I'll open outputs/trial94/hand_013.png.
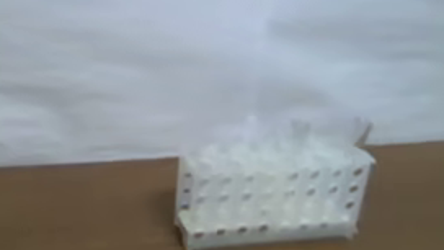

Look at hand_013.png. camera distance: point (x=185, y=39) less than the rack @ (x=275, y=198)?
Nope.
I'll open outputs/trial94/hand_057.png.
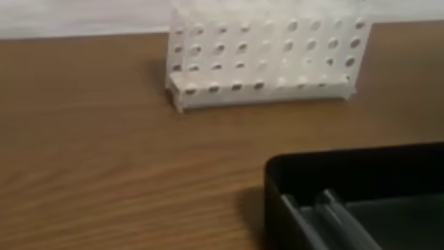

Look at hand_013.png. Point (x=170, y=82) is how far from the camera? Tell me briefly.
Looks like 64.1 cm.
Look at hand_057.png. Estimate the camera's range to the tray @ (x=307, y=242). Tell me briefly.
Estimated at 31.9 cm.
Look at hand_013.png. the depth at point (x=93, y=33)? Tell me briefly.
Roughly 57.9 cm from the viewpoint.
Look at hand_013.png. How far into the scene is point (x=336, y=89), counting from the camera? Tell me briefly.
Looks like 72.8 cm.
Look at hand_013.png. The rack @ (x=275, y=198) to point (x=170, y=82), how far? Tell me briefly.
That's roughly 19.7 cm.
